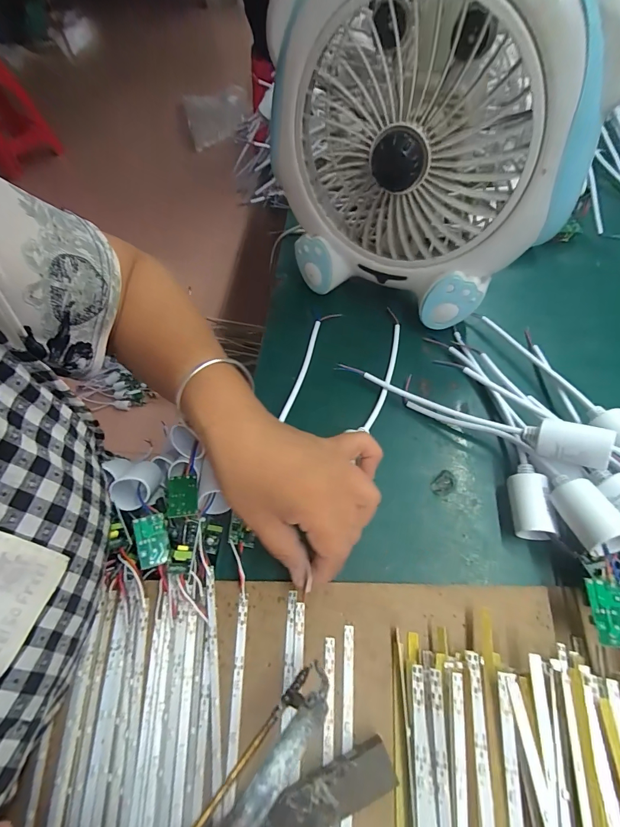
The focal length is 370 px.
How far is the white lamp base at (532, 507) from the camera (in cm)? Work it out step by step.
Endpoints: (524, 464), (537, 541)
Physical span ≈ 5.7 cm
Span in the image = √((537 − 524)² + (541 − 464)²) = 78 px
Distance from the camera = focal length × physical span ÷ span in the image = 370 × 5.7 ÷ 78 = 27.0 cm
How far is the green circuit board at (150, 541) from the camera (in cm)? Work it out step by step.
Endpoints: (146, 515), (156, 567)
Physical span ≈ 3.8 cm
Span in the image = √((156 − 146)² + (567 − 515)²) = 53 px
Distance from the camera = focal length × physical span ÷ span in the image = 370 × 3.8 ÷ 53 = 26.5 cm
